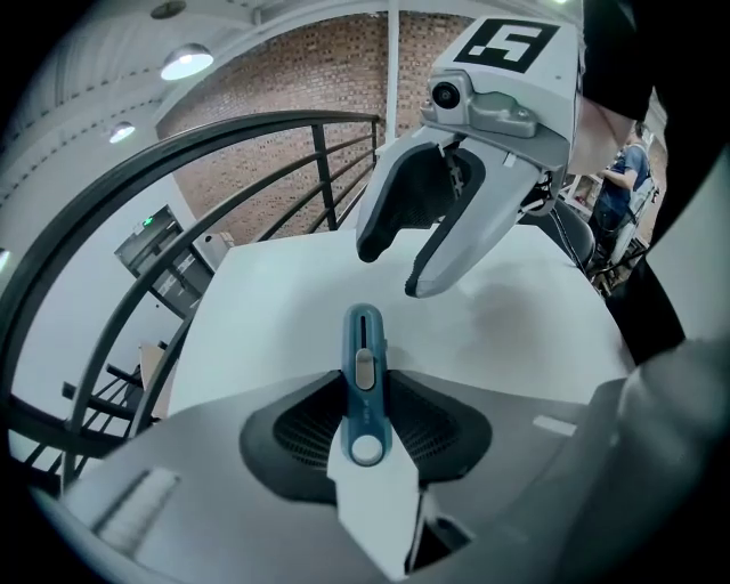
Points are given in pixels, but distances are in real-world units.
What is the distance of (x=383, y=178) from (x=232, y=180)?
4.42m

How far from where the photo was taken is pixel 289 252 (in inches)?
9.28

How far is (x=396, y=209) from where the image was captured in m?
0.12

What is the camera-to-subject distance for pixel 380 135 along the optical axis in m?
1.82

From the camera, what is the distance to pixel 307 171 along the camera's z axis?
8.224ft

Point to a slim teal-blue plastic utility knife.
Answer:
(366,378)

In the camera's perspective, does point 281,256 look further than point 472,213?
Yes

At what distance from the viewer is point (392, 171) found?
10.6 cm

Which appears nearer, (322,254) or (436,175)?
(436,175)

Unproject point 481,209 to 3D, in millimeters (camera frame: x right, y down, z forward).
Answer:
(65, -44, 80)

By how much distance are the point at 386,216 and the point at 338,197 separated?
125.2cm

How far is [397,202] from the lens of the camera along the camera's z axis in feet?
0.40

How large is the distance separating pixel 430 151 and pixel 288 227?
13.305ft

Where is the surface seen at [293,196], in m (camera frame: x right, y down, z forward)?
(-1.352, -1.738, 2.926)

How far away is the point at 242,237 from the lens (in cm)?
411.1

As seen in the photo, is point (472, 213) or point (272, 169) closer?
point (472, 213)

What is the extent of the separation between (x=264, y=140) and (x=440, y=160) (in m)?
3.52

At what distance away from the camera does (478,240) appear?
0.260ft
